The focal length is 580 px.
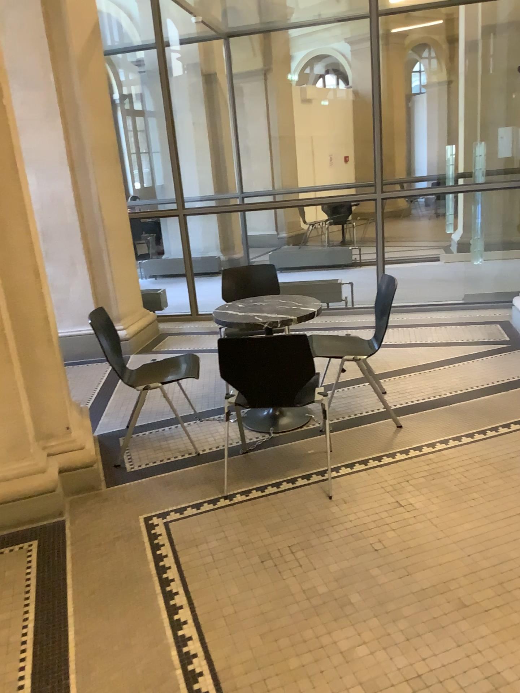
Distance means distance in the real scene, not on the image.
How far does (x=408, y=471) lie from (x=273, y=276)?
2020 mm

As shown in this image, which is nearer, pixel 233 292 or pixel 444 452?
pixel 444 452

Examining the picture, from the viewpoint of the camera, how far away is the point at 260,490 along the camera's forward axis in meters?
2.80

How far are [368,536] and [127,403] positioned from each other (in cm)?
224

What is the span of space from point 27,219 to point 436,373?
2.82 meters

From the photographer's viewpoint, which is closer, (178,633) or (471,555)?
(178,633)

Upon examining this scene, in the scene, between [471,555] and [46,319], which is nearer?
[471,555]

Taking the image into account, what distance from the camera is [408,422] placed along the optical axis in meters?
3.38

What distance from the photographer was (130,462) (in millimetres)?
3201

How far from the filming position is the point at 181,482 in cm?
295

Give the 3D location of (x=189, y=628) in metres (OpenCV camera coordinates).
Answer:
(-0.24, 1.00, 1.99)

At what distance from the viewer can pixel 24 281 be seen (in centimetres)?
270

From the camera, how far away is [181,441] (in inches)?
134

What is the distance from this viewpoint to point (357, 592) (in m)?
2.08

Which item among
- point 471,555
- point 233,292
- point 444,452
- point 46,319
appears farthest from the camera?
point 233,292

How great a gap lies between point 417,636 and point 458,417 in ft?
5.61

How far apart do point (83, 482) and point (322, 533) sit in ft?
4.02

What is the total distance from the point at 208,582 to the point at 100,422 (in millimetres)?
1888

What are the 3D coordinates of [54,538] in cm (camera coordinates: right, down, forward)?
(-92, 90, 258)

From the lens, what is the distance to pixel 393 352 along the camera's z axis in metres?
4.57

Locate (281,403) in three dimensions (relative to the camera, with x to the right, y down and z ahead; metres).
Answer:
(0.11, 0.30, 2.67)

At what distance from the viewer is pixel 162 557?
7.74ft

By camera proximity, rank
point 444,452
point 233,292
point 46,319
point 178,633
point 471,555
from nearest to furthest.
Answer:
point 178,633
point 471,555
point 46,319
point 444,452
point 233,292
